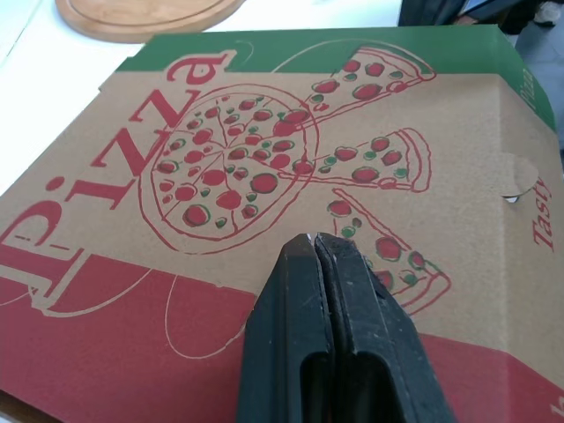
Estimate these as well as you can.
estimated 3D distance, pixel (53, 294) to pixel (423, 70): 16.9 cm
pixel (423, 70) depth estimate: 15.2 cm
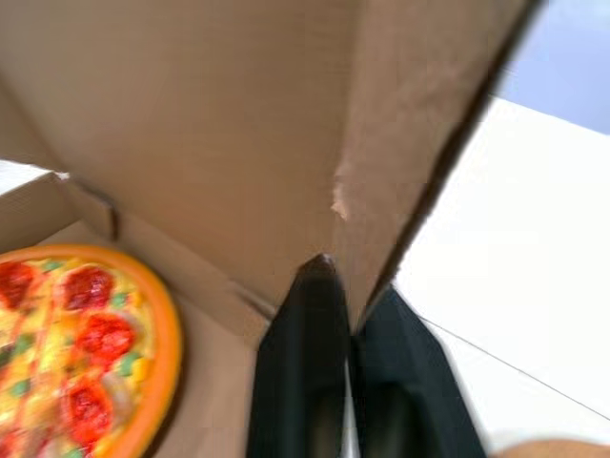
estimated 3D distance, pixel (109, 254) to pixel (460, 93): 24.8 cm
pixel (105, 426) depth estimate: 18.1 cm
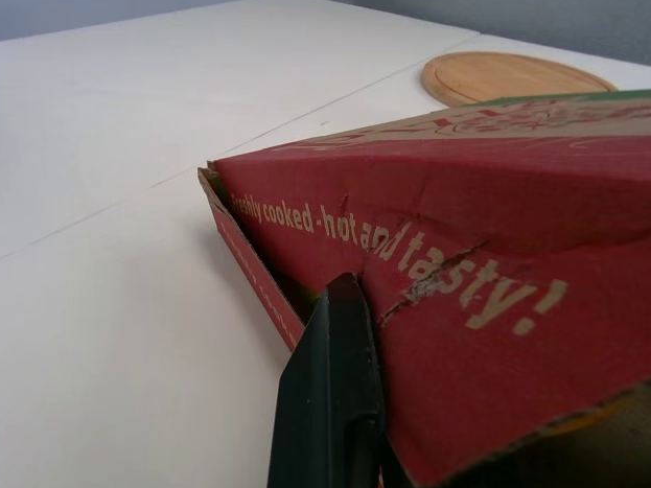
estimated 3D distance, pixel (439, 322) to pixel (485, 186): 2.1 cm
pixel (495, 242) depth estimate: 6.1 cm
